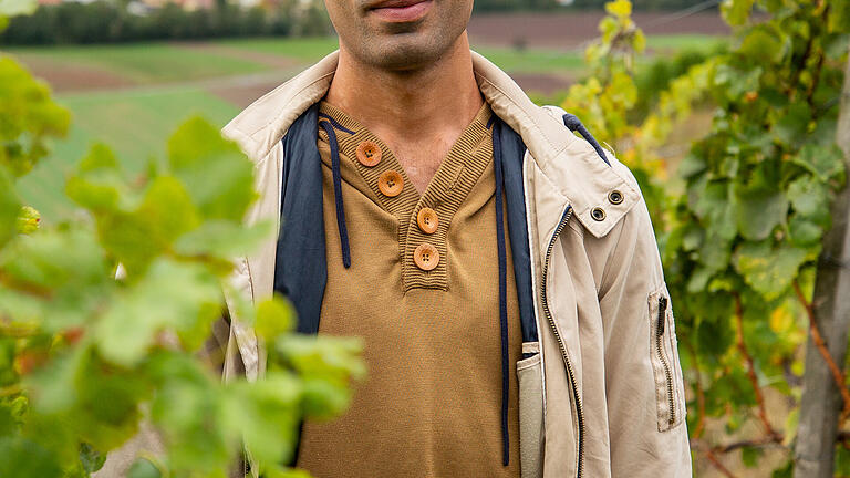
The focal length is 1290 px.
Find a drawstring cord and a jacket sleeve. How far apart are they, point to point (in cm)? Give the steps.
Drawstring cord: pixel (504, 284), depth: about 122.9 cm
Jacket sleeve: pixel (641, 357), depth: about 129.1 cm
Offset across the image: about 16.0 cm
Depth offset = 129.1 - 122.9 = 6.2 cm
Total distance = sqrt(offset across the image^2 + depth offset^2) = sqrt(16.0^2 + 6.2^2) = 17.2 cm
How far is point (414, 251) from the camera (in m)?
1.222
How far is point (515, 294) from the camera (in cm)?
124.1
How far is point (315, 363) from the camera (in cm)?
66.6
